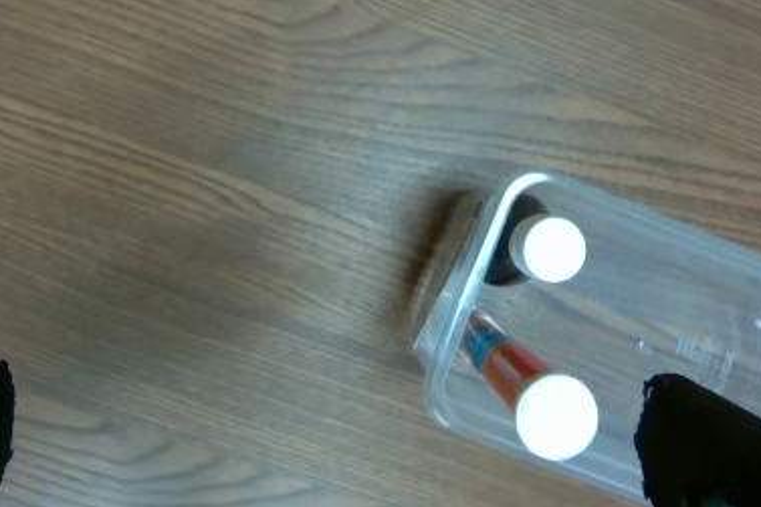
tool tip to the container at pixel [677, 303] (inches):
15.9
